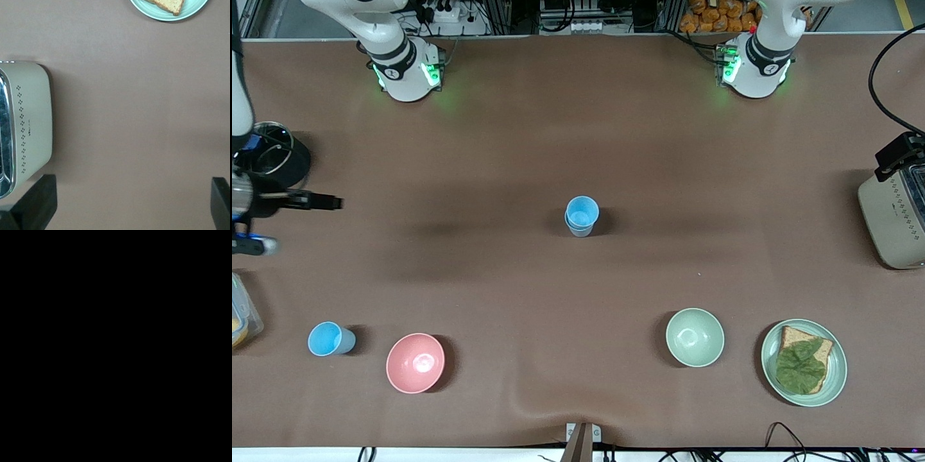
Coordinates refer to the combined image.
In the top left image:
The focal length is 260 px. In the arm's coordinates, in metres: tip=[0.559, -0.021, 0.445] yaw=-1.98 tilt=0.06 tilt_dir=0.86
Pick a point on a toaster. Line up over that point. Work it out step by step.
Toaster: at (24, 119)
Going straight down, the gripper lands at: (158, 105)
Error right in the image ~ -0.247 m
Error up in the image ~ -0.008 m
Image right, in the arm's axes = (cos(yaw), sin(yaw)) = (cos(-1.98), sin(-1.98)) = (-0.398, -0.917)
Image up, in the arm's axes = (-sin(yaw), cos(yaw)) = (0.917, -0.398)
Move = error right * image right + error up * image up = -0.247 * (-0.398, -0.917) + (-0.008) * (0.917, -0.398) = (0.091, 0.230) m
Target = tip + move = (0.559, -0.021) + (0.091, 0.230) = (0.650, 0.209) m
Distance to move = sqrt(0.091**2 + 0.230**2) = 0.247 m
Lined up before moving (within 0.02 m)? 0.247 >= 0.02, so no
